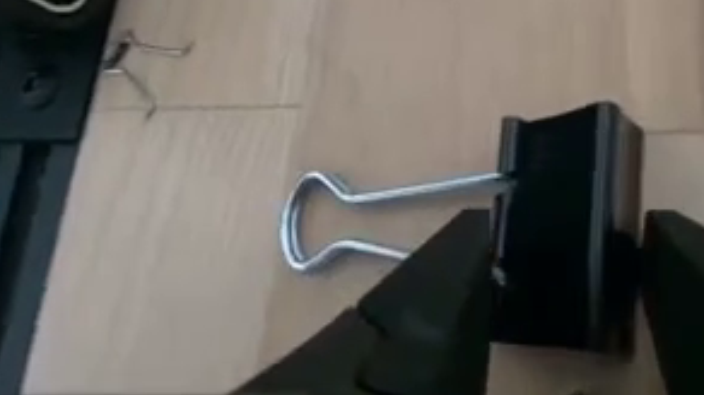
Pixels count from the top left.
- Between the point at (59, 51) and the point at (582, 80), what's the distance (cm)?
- Straight line: 9.6 cm.
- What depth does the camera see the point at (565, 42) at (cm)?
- Roughly 11.5 cm from the viewpoint.
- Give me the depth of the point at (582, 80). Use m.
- 0.113 m.
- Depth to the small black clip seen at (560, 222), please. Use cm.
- Approximately 9.6 cm.
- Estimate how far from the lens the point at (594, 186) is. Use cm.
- The depth is 9.4 cm.
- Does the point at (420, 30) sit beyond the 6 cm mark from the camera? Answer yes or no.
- Yes
